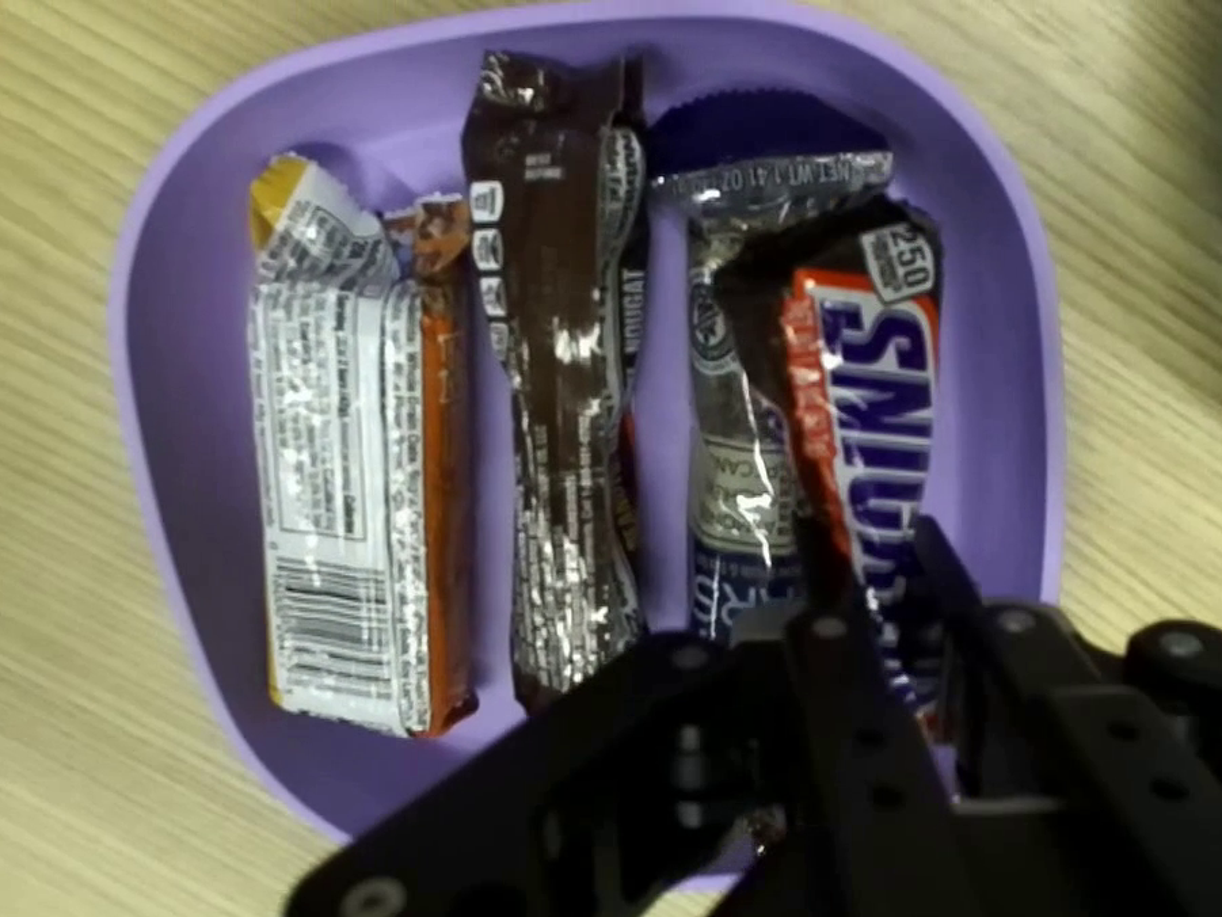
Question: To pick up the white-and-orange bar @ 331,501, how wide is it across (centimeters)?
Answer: Roughly 4 cm.

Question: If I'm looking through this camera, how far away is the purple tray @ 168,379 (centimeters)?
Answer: Close to 20 cm.

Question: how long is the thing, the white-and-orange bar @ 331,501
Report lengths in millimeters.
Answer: close to 113 mm

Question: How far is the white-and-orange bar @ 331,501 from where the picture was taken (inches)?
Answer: Depth: 8 in.

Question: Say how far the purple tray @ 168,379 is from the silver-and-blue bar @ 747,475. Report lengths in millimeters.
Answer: My estimate is 121 mm.

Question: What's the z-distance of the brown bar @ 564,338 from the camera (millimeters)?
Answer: I'd say 183 mm.

